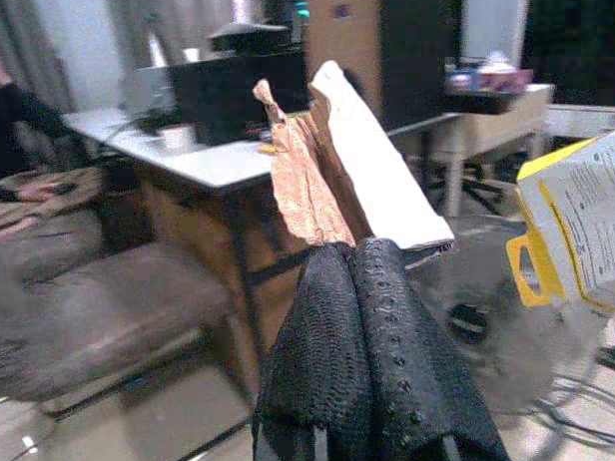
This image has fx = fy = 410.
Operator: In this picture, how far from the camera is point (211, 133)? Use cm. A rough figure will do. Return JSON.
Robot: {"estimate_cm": 94}
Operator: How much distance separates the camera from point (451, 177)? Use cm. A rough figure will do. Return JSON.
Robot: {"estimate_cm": 113}
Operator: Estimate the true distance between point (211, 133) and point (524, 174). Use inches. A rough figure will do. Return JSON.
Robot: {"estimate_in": 31}
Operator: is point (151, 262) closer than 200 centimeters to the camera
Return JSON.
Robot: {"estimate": true}
